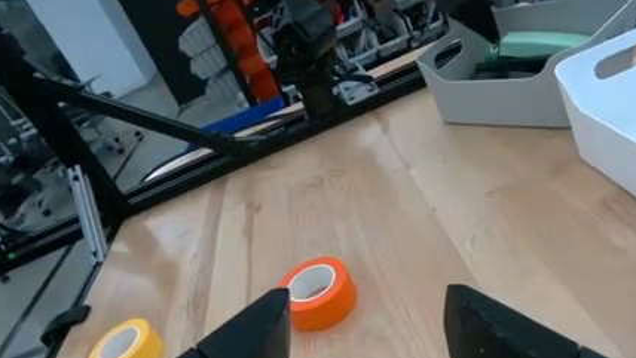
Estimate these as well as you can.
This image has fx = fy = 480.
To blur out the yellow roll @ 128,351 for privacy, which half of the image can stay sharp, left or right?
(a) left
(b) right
(b) right
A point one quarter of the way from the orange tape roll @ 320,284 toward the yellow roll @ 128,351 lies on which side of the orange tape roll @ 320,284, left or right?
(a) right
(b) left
(b) left
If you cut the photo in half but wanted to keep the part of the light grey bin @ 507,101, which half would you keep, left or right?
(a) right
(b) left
(a) right
